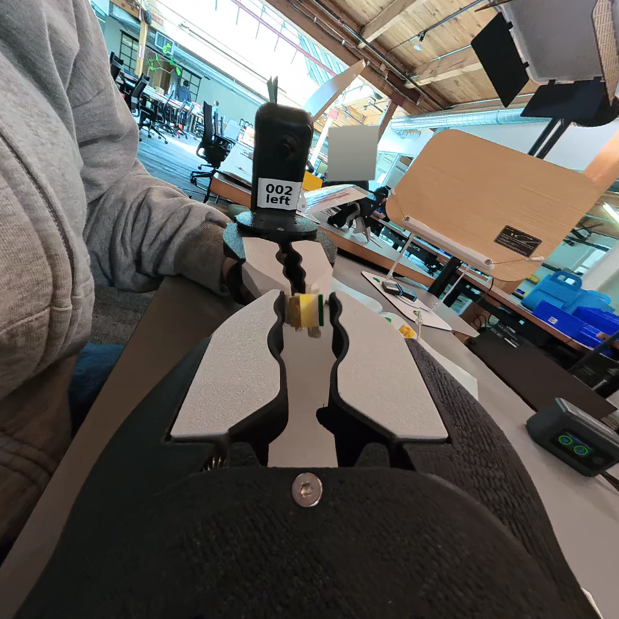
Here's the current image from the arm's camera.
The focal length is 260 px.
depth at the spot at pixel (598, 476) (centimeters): 34
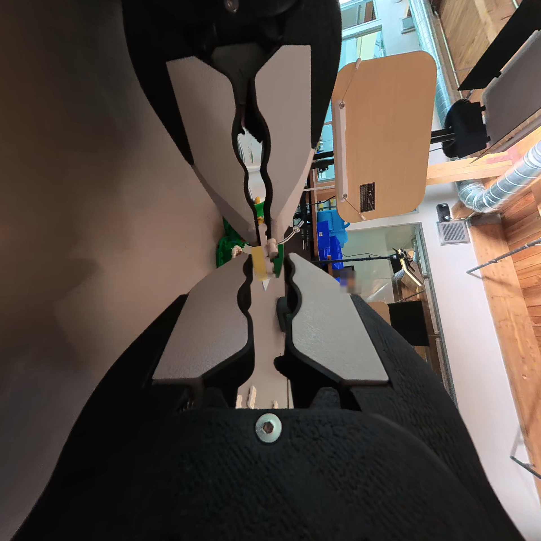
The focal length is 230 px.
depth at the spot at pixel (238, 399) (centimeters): 26
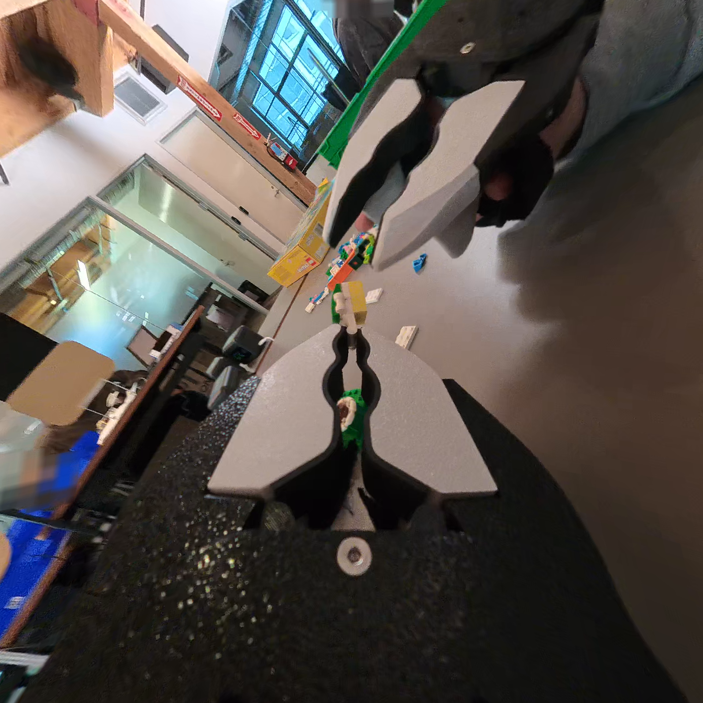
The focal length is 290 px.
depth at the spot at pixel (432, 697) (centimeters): 4
